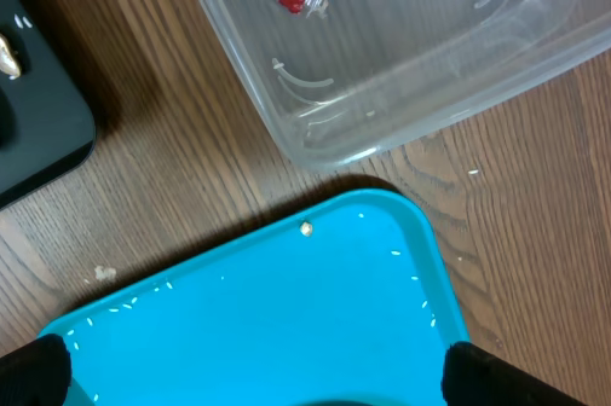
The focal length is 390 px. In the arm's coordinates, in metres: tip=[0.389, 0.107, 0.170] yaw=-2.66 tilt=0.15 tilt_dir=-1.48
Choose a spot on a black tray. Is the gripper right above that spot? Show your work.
Black tray: at (34, 109)
Where the gripper would land: (243, 186)
Gap right in the image ≈ -0.127 m
Gap up in the image ≈ 0.050 m
Image right, in the arm's axes = (cos(yaw), sin(yaw)) = (cos(-2.66), sin(-2.66)) = (-0.886, -0.463)
Image up, in the arm's axes = (-sin(yaw), cos(yaw)) = (0.463, -0.886)
Move = gap right × image right + gap up × image up = -0.127 × (-0.886, -0.463) + 0.050 × (0.463, -0.886) = (0.136, 0.015) m
Target = tip + move = (0.389, 0.107) + (0.136, 0.015) = (0.525, 0.122) m
Distance to move = √(0.136² + 0.015²) = 0.137 m
Lined up (within 0.02 m)? 0.137 ≥ 0.02, so no
